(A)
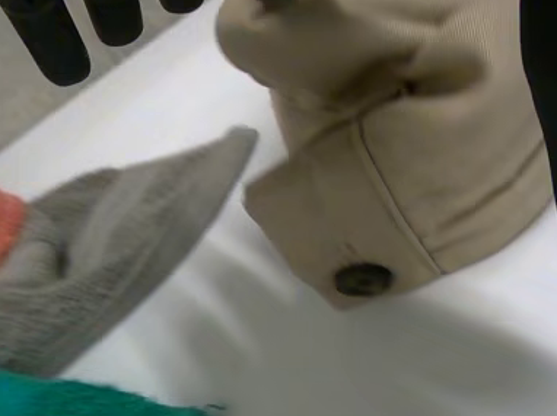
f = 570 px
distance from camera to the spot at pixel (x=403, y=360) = 17.0 cm
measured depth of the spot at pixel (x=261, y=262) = 23.3 cm
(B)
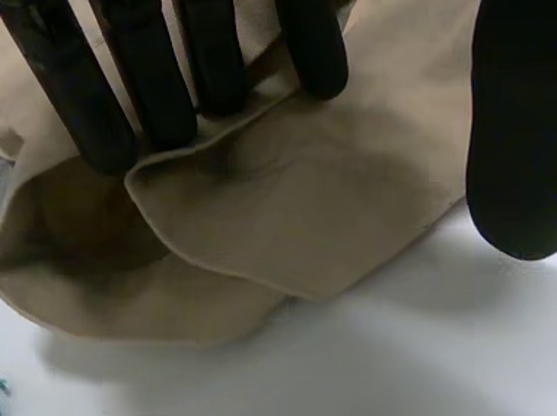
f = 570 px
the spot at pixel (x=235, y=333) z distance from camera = 13.7 cm
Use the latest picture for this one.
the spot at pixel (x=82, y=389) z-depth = 14.3 cm
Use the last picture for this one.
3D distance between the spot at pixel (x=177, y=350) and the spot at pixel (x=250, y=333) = 2.0 cm
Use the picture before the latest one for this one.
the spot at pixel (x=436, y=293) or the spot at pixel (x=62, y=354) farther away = the spot at pixel (x=62, y=354)
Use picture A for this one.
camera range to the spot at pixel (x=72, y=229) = 32.5 cm
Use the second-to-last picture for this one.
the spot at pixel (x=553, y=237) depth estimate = 17.9 cm
